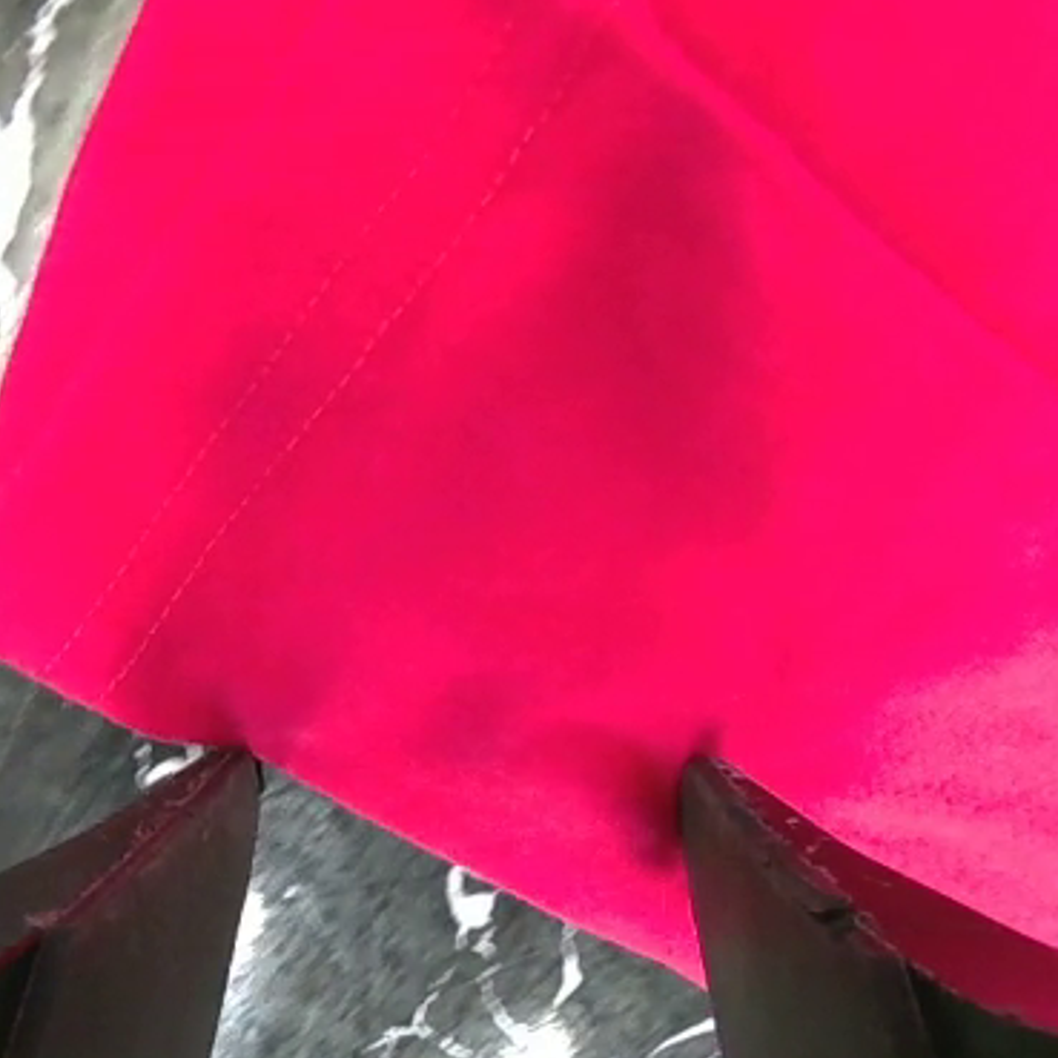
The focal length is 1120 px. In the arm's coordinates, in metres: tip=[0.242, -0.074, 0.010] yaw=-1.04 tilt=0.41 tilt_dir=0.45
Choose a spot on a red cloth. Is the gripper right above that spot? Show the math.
Red cloth: at (574, 371)
Going straight down, the gripper lands at: (459, 773)
Gap right in the picture ≈ 0.014 m
Gap up in the picture ≈ 0.055 m
Picture right, in the arm's axes = (cos(yaw), sin(yaw)) = (cos(-1.04), sin(-1.04)) = (0.506, -0.862)
Picture up, in the arm's axes = (-sin(yaw), cos(yaw)) = (0.862, 0.506)
Move = gap right · picture right + gap up · picture up = 0.014 · (0.506, -0.862) + 0.055 · (0.862, 0.506) = (0.054, 0.016) m
New position = tip + move = (0.242, -0.074) + (0.054, 0.016) = (0.296, -0.058) m
Distance to move = √(0.054² + 0.016²) = 0.056 m
Lined up (within 0.02 m)? 0.056 ≥ 0.02, so no
